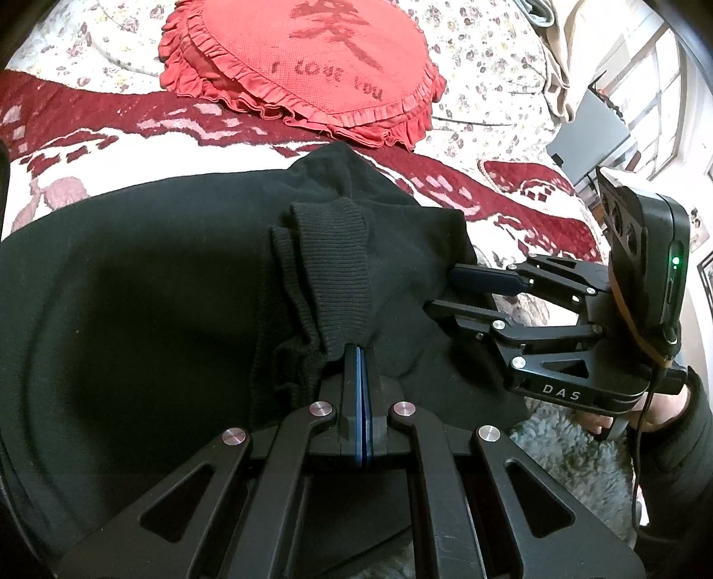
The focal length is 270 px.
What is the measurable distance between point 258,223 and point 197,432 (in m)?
0.091

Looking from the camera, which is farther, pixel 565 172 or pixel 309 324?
pixel 565 172

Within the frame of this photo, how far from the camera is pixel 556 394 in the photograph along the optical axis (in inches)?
3.81

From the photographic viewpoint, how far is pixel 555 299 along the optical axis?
15.7 centimetres

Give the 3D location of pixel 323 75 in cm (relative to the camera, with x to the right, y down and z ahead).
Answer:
(-2.9, -22.1, 21.5)

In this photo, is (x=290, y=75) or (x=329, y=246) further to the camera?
(x=290, y=75)

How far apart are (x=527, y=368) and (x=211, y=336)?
0.135 meters

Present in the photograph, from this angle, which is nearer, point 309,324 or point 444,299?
point 309,324

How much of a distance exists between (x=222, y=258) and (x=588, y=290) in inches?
8.36

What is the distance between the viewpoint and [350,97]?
24.3cm

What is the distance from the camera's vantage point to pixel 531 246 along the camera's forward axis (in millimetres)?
346

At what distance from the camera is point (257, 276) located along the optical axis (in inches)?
4.25

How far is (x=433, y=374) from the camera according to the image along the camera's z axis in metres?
0.136

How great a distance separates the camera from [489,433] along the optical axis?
6.6 centimetres

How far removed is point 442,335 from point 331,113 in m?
0.236

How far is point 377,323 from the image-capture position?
0.430 feet

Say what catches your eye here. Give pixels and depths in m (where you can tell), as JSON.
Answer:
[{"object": "red-and-white quilt", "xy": [89, 147]}, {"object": "ribbed cuff", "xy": [330, 267], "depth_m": 0.109}, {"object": "red frilled heart pillow", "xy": [303, 67], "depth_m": 0.203}, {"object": "fluffy rug", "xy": [566, 459]}]

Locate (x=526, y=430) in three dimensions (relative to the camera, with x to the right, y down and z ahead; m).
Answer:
(0.124, 0.099, 0.148)
